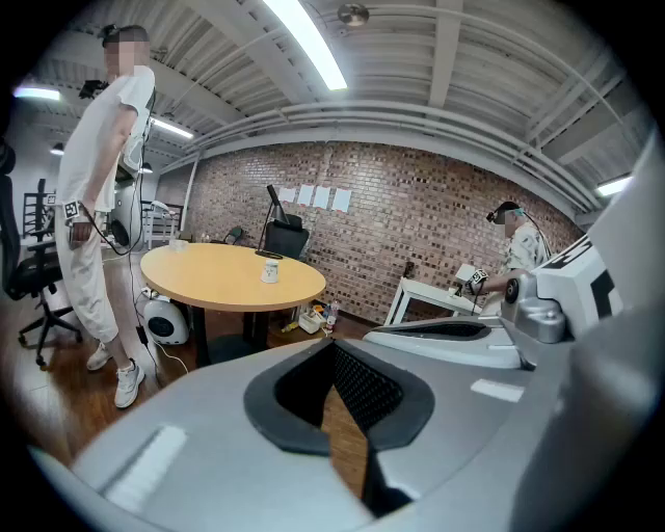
Question: Tell which is farther away: the spot at (364, 352) or the spot at (312, 327).
Answer: spot at (312, 327)

Question: So how far away from us is the spot at (425, 341) in this picture, in feet?
Answer: 0.3

Question: Find out if the spot at (253, 191) is farther than 20 ft from the camera
Answer: No

Question: I want to know how far the spot at (345, 193) is from the camera. Answer in feet.
Answer: 6.5

Question: How far is the spot at (356, 317) from me, looking through this camera, in feet?
Answer: 6.7

Question: Estimate depth: the spot at (410, 203). Answer in feet.
Answer: 5.7

